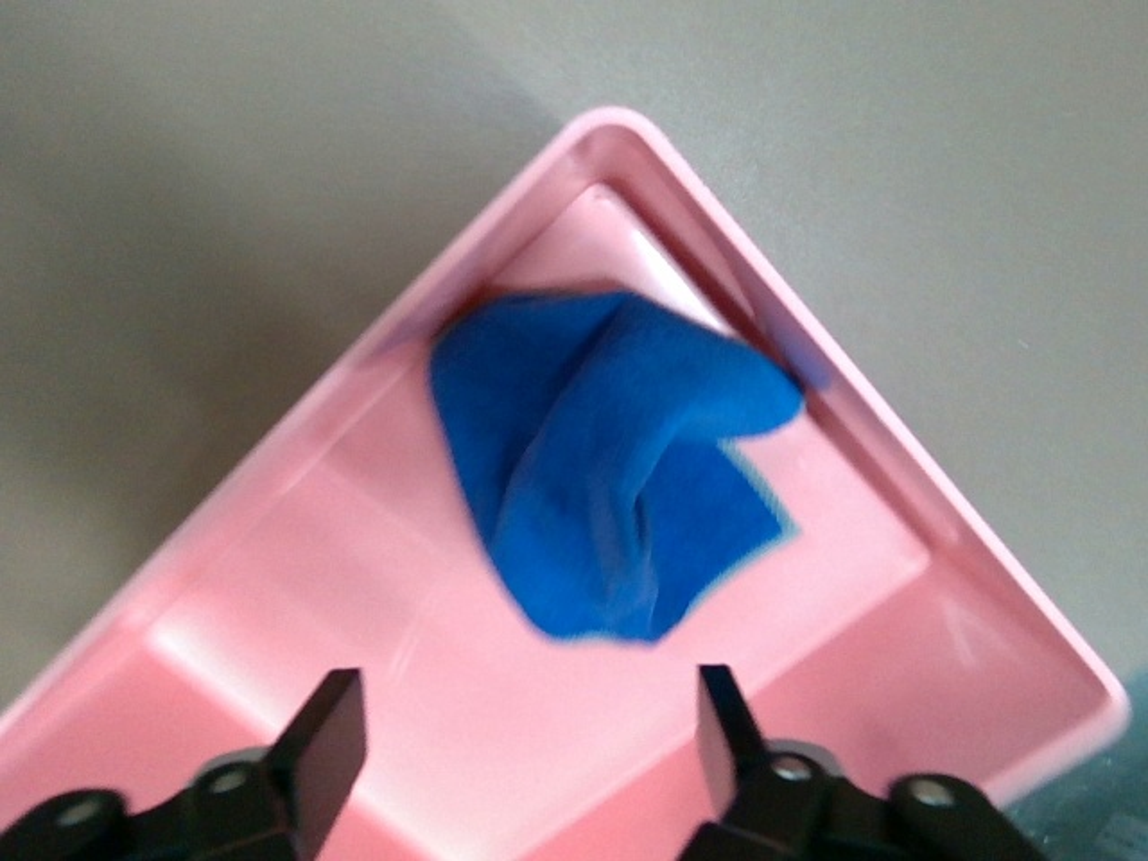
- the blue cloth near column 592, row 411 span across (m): 0.121
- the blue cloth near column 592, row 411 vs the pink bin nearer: blue cloth
